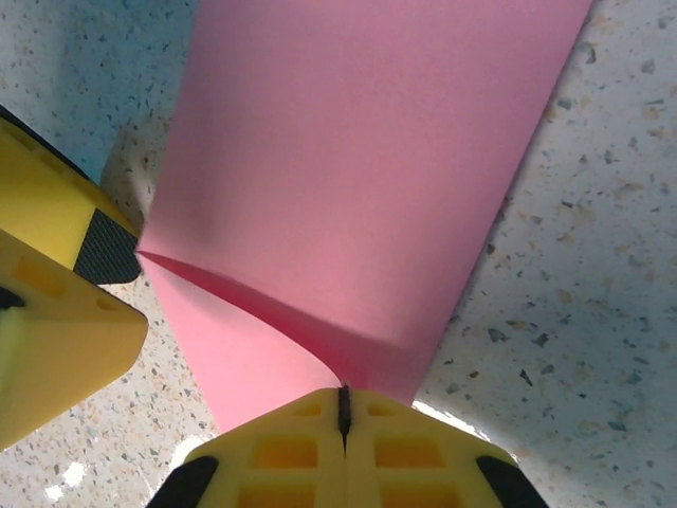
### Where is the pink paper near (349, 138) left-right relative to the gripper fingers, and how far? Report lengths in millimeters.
1 mm right.

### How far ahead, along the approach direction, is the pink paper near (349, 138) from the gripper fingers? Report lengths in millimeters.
44 mm.

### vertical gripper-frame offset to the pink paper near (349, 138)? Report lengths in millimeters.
52 mm up.

